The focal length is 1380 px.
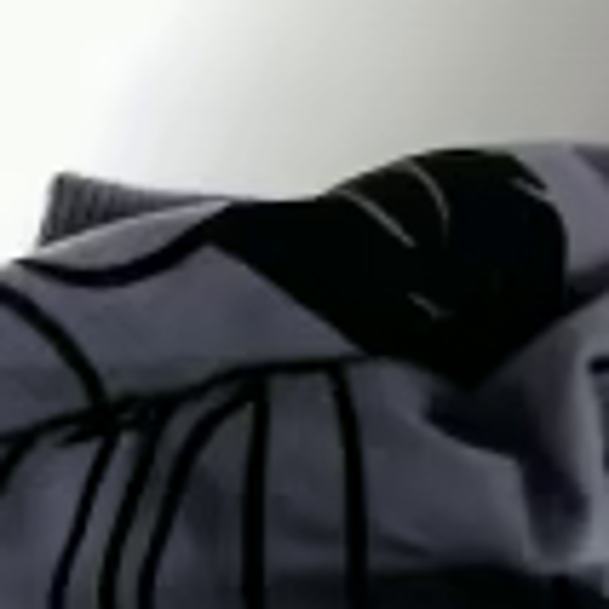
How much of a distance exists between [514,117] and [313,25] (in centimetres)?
4.3

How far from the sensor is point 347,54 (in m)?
0.194

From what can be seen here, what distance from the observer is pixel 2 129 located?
0.550ft

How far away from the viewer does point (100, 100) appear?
0.174 metres

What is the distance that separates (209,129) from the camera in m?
0.185

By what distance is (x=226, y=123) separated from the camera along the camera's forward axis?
18.6 centimetres

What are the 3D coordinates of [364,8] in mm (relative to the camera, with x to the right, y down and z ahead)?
(8, -40, 193)

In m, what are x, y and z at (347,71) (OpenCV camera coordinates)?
(0.006, -0.032, 0.195)

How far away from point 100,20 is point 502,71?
6.9 centimetres

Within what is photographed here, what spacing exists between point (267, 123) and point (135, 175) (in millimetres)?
21

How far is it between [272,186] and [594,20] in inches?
2.37

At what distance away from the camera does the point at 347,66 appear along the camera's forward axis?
0.195 meters

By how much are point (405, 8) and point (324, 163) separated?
24mm

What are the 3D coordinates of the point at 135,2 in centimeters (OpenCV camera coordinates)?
(-2.1, -3.7, 17.2)

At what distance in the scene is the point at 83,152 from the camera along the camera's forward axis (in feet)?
0.575

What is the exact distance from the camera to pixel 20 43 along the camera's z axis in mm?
165

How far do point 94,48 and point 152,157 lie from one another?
0.017 meters

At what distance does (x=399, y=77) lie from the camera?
20.1 cm
